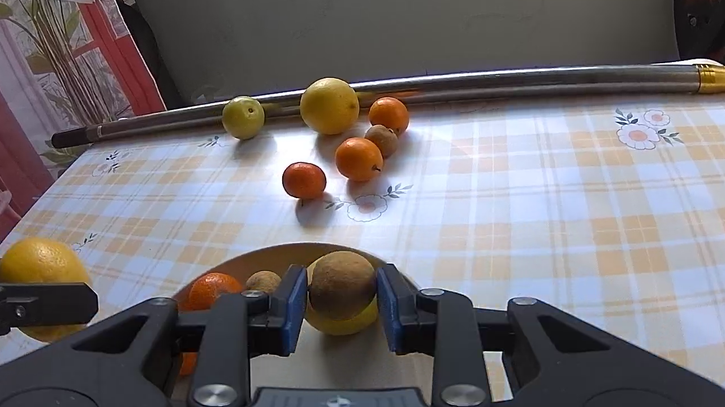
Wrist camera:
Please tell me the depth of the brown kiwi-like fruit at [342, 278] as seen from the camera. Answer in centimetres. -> 13.0 centimetres
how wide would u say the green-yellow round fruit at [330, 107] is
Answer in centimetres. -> 5.7 centimetres
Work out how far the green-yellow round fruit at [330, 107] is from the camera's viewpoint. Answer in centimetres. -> 39.3 centimetres
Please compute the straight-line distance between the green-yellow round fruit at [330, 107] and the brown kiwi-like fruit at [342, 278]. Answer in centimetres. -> 27.8 centimetres
